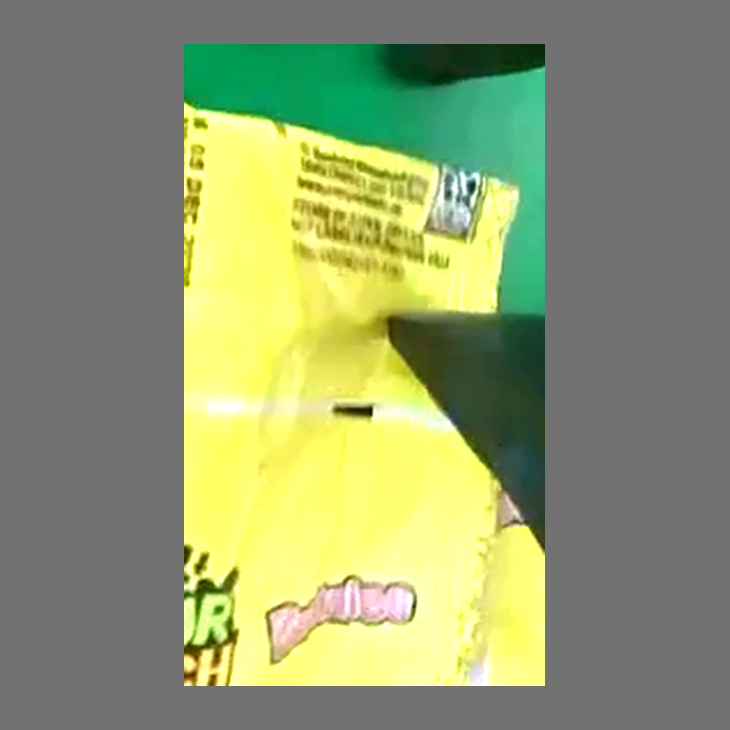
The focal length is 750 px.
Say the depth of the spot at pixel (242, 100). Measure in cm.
9.3 centimetres
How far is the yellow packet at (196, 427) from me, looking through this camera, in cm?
8.7 centimetres
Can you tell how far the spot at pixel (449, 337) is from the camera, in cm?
8.2 centimetres
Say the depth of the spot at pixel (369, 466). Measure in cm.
10.1 centimetres
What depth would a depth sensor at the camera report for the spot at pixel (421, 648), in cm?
10.7 centimetres
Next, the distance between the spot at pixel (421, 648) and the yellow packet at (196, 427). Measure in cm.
4.5 centimetres
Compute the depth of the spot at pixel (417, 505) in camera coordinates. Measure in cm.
10.4 centimetres
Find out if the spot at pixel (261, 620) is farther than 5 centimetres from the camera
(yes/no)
Yes
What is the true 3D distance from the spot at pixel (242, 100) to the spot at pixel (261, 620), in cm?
6.6 centimetres
